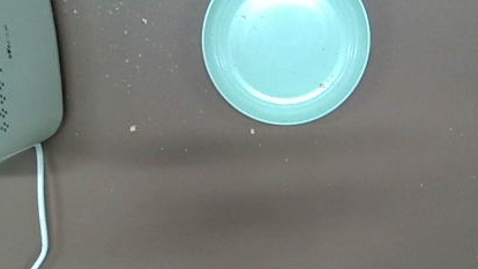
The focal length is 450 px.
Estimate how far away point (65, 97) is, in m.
0.56
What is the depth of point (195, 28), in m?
0.54
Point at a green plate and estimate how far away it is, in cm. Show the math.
Pixel: (286, 29)
Endpoints: (202, 39), (370, 39)
Size in the image = 370 - 202 = 168 px
Real size: about 19.9 cm
Distance = focal length * real size / size in the image = 450 * 19.9 / 168 = 53.3 cm
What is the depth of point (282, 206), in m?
0.60
